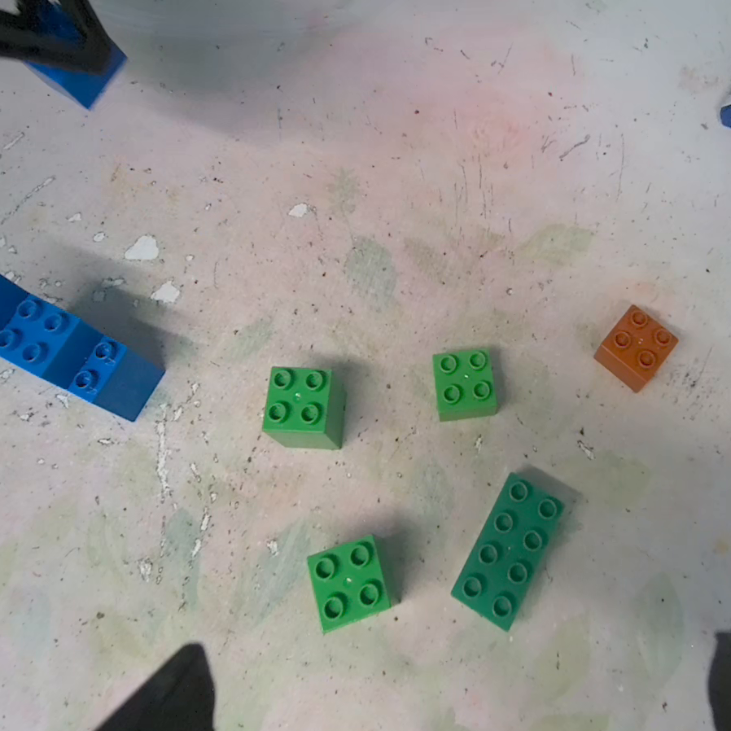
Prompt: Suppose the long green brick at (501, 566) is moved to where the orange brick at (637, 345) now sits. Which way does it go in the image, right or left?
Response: Right.

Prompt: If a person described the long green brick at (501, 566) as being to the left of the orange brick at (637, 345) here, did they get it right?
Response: Yes.

